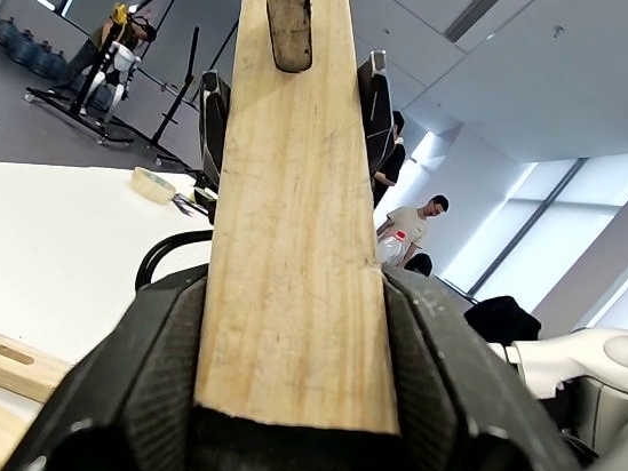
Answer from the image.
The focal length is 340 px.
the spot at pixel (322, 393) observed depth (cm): 6.9
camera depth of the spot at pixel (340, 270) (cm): 8.3
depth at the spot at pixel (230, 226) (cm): 8.9
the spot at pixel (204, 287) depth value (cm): 8.2
